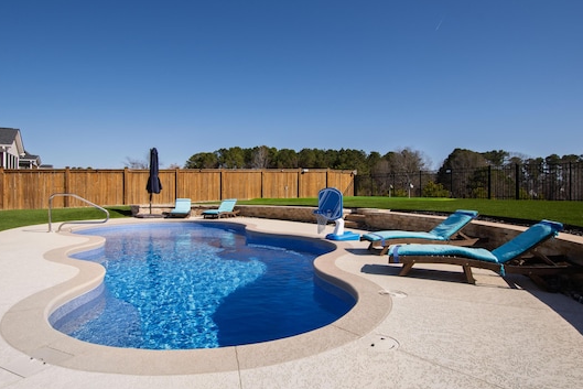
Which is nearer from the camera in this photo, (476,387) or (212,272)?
(476,387)

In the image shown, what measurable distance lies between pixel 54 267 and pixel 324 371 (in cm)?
533

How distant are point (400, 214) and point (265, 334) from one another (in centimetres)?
714

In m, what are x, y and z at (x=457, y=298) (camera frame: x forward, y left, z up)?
(4.51, -1.98, -1.23)

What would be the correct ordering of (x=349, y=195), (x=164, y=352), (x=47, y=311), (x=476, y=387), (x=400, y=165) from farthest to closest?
1. (x=400, y=165)
2. (x=349, y=195)
3. (x=47, y=311)
4. (x=164, y=352)
5. (x=476, y=387)

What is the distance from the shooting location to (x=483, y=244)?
772 cm

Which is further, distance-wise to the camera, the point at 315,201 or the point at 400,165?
the point at 400,165

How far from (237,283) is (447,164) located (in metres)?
41.2

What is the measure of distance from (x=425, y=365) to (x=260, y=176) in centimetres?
2047

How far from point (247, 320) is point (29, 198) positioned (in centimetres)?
1806

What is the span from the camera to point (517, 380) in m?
2.54

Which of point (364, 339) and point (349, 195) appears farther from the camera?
point (349, 195)

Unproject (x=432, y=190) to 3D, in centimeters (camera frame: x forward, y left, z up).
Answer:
(2295, -860, 27)

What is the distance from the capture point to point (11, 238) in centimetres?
920

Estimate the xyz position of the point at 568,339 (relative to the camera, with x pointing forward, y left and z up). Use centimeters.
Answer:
(328, -237, -125)

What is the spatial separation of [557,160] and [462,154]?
1135cm

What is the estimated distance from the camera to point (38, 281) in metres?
5.09

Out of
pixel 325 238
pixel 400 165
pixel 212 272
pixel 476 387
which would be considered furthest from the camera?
pixel 400 165

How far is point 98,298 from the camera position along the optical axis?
533cm

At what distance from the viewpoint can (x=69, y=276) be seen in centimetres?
542

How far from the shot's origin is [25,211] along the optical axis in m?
16.6

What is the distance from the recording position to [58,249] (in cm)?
765

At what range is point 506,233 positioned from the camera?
7.05 meters
